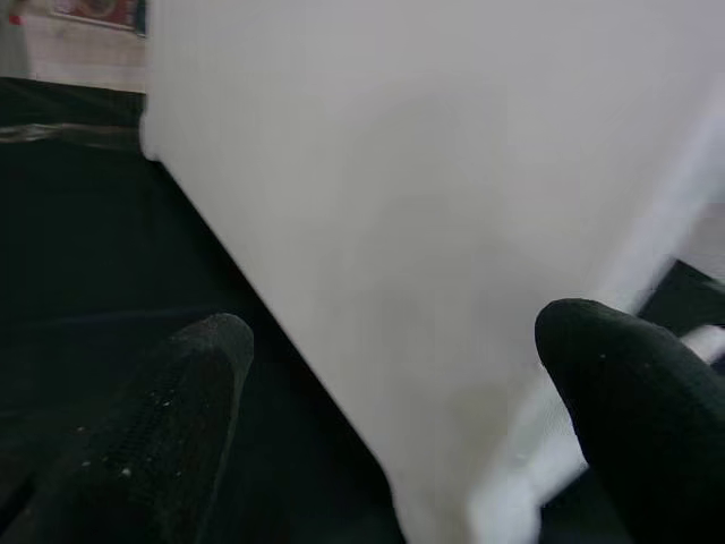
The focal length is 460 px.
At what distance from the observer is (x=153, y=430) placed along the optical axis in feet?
0.204

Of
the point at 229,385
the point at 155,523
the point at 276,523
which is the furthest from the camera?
the point at 276,523

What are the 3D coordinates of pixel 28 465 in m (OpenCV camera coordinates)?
(-0.158, 0.091, 0.214)

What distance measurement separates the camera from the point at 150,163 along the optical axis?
493 millimetres

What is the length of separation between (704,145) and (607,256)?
0.034m

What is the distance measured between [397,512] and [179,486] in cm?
19.2

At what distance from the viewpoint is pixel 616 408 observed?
7.4cm

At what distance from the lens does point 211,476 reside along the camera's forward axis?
0.075 metres

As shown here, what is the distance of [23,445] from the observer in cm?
22.3

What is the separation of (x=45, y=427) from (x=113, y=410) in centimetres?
21.9

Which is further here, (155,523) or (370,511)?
(370,511)

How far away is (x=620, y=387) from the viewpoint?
7.4 centimetres

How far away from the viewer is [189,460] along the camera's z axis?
67 mm

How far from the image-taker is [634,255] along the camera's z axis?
12.2 centimetres

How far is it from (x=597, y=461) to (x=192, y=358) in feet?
0.233

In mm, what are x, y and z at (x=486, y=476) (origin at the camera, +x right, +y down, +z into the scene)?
(45, 78, 174)

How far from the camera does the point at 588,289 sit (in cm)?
12.9

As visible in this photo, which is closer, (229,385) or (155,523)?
(155,523)

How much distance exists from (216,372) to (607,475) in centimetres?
6.8

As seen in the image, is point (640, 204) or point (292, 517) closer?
point (640, 204)

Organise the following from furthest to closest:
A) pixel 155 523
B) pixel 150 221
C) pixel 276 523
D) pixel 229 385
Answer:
1. pixel 150 221
2. pixel 276 523
3. pixel 229 385
4. pixel 155 523

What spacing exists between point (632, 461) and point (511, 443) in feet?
0.317

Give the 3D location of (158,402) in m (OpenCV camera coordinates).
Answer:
(-0.030, 0.019, 0.066)
